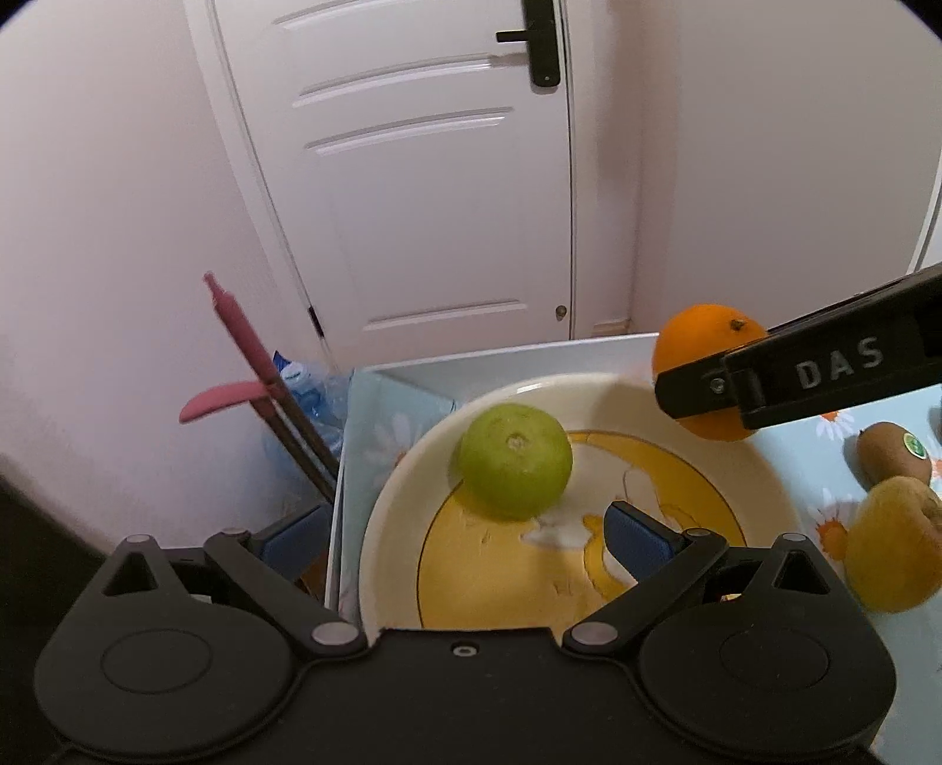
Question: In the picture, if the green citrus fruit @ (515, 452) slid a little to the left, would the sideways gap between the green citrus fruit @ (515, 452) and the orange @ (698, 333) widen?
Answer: Yes

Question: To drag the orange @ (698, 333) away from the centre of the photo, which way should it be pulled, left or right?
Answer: Right

